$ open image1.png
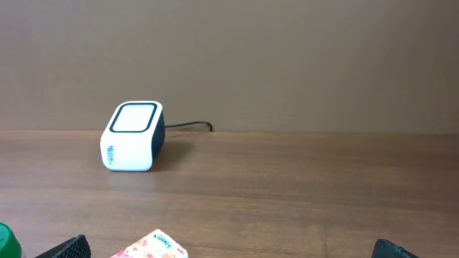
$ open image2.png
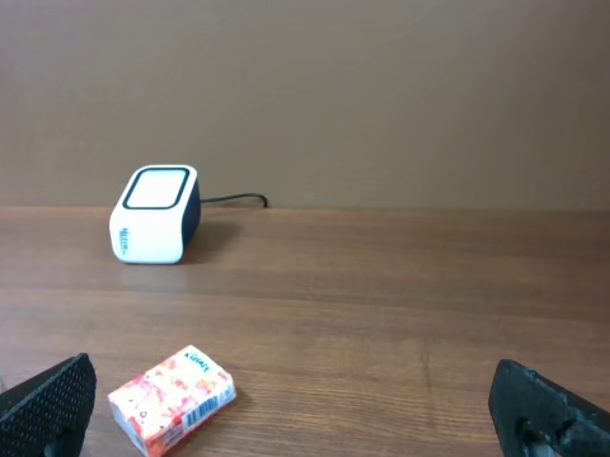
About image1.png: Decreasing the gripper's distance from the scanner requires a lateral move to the left.
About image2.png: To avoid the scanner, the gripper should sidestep right.
